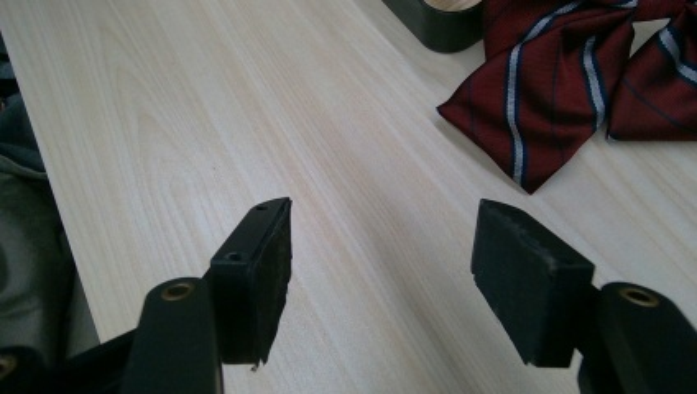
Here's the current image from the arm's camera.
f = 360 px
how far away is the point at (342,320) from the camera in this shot Roughly 165 mm from the viewpoint.
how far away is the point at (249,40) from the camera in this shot Roughly 219 mm from the viewpoint.
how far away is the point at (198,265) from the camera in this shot Roughly 185 mm from the viewpoint.
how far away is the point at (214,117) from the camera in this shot Roughly 208 mm from the viewpoint.
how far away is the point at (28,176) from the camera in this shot Roughly 289 mm from the viewpoint.
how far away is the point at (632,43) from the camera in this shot Roughly 163 mm from the viewpoint.
